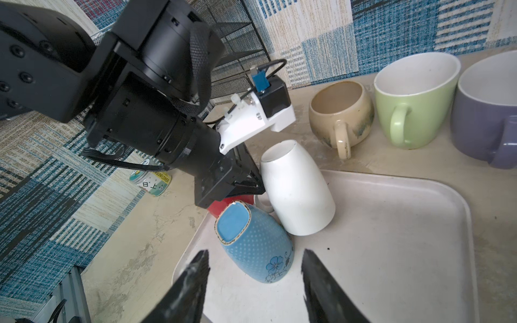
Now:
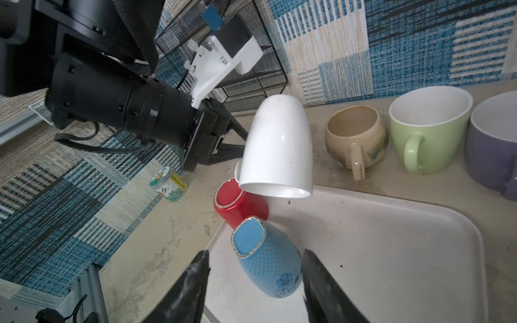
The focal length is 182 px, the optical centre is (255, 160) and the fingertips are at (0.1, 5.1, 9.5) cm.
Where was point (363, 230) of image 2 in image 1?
[350, 211]
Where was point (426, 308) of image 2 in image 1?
[415, 287]
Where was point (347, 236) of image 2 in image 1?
[334, 218]
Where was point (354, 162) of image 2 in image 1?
[339, 140]
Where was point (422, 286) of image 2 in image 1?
[410, 264]
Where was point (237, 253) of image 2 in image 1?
[221, 240]
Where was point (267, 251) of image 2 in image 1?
[254, 235]
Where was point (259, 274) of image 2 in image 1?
[247, 260]
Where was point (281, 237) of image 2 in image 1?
[268, 219]
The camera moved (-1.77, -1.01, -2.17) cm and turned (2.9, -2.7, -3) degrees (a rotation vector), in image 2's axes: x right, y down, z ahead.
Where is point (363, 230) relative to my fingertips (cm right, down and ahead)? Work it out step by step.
Match in image 1: (350, 211)
Lens distortion: small
Without the rotation = (350, 211) rotated by (-2.9, 2.7, 3) degrees = (360, 228)
Shift in x = 360 - 363 = -3 px, too small to triangulate
Depth ~ 27.6 cm
Right of the camera ~ 16.4 cm
Down from the camera ~ 10.1 cm
From the fingertips = (right, down, depth) - fingertips = (16.4, 10.1, 27.6) - (0.1, 5.1, 9.5) = (16.3, 5.0, 18.1) cm
Is that point where the fingertips would close? no
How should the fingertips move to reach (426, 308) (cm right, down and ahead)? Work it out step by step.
Match in image 1: (415, 287)
Lens distortion: small
Without the rotation = (415, 287) rotated by (-2.9, 2.7, 3) degrees = (430, 317)
Shift in y = 317 - 308 = 9 px, too small to triangulate
Depth ~ 19.6 cm
Right of the camera ~ 18.6 cm
Down from the camera ~ 15.0 cm
From the fingertips = (right, down, depth) - fingertips = (18.6, 15.0, 19.6) - (0.1, 5.1, 9.5) = (18.5, 9.9, 10.1) cm
Is that point where the fingertips would close? no
